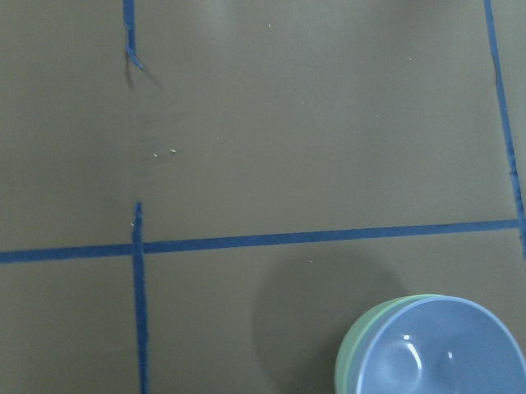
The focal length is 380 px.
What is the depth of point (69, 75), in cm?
33.5
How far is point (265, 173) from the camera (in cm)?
36.0
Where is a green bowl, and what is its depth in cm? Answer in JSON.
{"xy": [371, 316], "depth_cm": 32.3}
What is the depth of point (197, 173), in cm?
34.7
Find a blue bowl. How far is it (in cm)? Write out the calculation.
Pixel: (442, 345)
Edge pixels: (360, 345), (517, 345)
Size in pixels = 517 - 360 = 157 px
True size ~ 12.9 cm
Depth = focal length * true size / size in pixels = 380 * 12.9 / 157 = 31.2 cm
